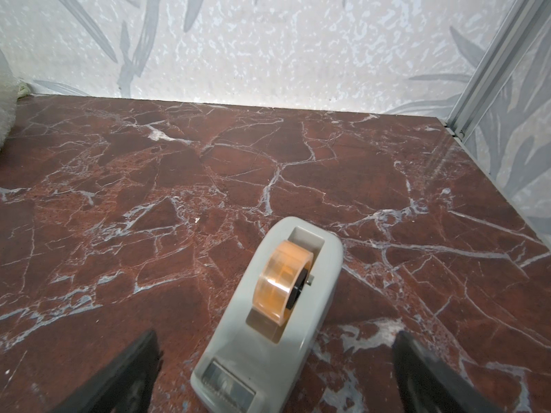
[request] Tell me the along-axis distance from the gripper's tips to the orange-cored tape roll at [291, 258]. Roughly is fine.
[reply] 2 in.
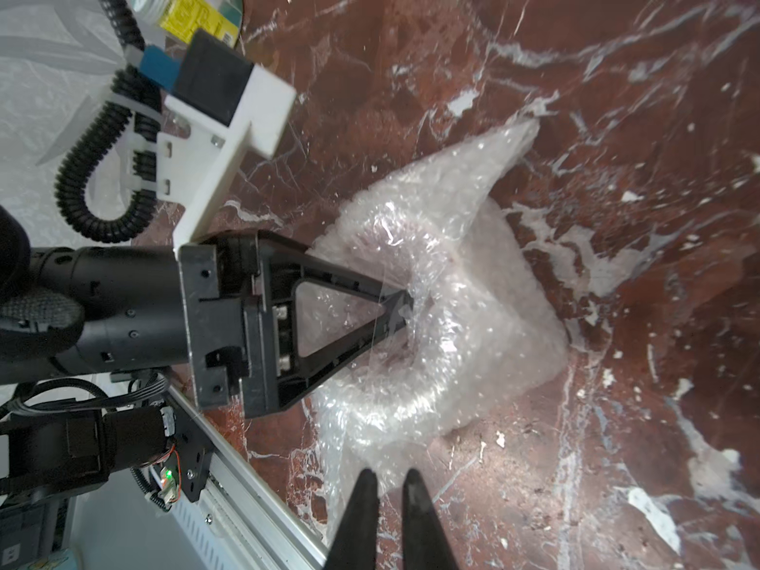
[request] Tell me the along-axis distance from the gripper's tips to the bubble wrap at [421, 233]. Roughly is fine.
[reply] 3 in.
